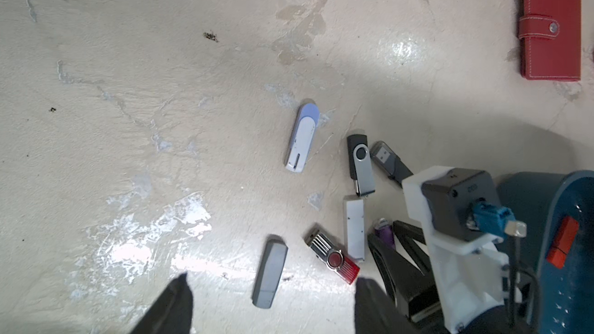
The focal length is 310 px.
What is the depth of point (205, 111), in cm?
26.3
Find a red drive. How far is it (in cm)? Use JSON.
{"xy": [561, 243], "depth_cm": 35.6}
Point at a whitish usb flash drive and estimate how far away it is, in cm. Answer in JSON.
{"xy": [309, 115], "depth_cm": 27.8}
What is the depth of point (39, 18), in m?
0.233
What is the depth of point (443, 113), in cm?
32.4
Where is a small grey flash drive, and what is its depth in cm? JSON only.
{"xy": [276, 248], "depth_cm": 27.0}
